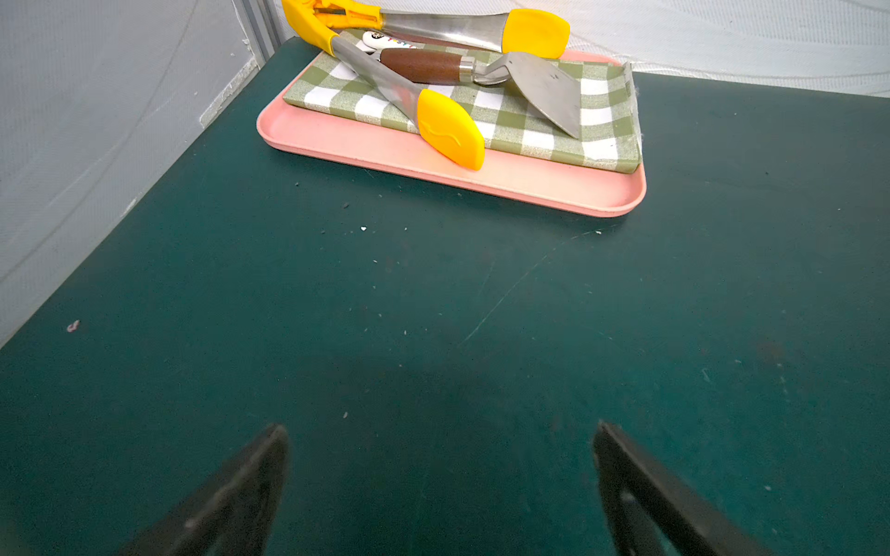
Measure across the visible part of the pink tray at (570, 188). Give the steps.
True span ~ 30.3 cm
Opposite edges: (263, 110), (641, 199)
Span in pixels = sqrt((641 - 263)**2 + (199 - 110)**2) = 388 px
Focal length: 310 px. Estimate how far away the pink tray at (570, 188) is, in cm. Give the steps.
Distance = focal length * true span / span in pixels = 310 * 30.3 / 388 = 24.2 cm
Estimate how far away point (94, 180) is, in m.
0.23
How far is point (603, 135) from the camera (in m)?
0.25
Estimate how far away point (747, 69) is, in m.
0.35
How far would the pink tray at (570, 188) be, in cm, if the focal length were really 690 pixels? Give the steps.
Distance = focal length * true span / span in pixels = 690 * 30.3 / 388 = 53.9 cm
